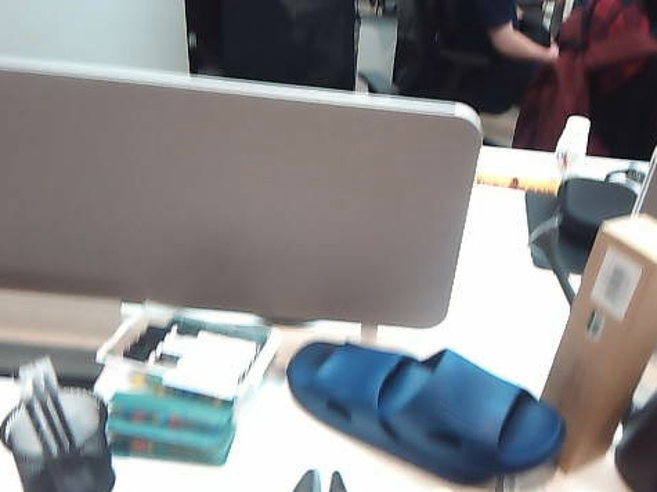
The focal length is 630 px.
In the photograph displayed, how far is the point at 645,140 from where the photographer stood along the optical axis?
1511 mm

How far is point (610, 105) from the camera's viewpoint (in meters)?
1.564

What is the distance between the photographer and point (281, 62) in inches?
90.14

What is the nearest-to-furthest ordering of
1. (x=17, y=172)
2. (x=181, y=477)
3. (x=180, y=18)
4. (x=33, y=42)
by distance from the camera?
(x=181, y=477) < (x=17, y=172) < (x=33, y=42) < (x=180, y=18)

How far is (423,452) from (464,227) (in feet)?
0.864

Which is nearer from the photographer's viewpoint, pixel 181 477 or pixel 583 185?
pixel 181 477

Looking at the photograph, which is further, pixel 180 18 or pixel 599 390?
pixel 180 18

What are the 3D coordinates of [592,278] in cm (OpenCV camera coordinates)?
(25.6, 3.2, 59.2)

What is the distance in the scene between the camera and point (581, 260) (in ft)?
3.412

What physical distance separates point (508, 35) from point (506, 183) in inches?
65.50

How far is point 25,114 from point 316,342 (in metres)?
0.421

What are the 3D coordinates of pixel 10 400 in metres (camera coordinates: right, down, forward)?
(-0.359, 0.175, 0.752)

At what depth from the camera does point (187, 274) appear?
827mm

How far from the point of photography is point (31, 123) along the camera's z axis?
72.9 centimetres

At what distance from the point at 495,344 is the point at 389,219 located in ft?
0.861

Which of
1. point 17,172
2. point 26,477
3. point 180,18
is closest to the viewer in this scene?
point 26,477

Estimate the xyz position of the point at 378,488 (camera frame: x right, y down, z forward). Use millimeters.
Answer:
(53, 255, 662)

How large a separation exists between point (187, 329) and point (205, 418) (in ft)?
0.387

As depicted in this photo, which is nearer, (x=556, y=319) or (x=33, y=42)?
(x=556, y=319)

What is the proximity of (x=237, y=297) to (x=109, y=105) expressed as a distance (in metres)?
0.283

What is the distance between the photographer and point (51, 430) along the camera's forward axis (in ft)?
1.995

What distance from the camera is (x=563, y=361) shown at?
25.65 inches

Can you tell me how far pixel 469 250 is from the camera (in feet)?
3.514
